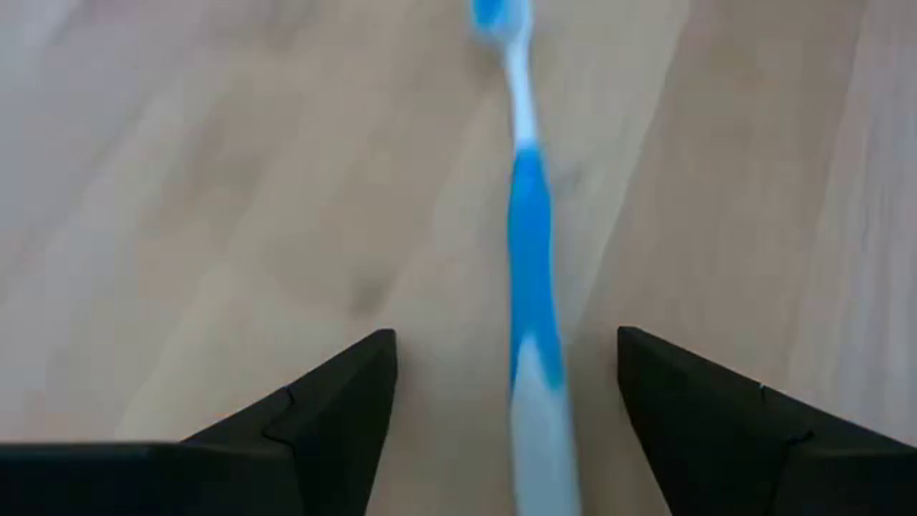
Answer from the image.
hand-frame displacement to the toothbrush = 0.007 metres to the right / 0.018 metres down / 0.025 metres back
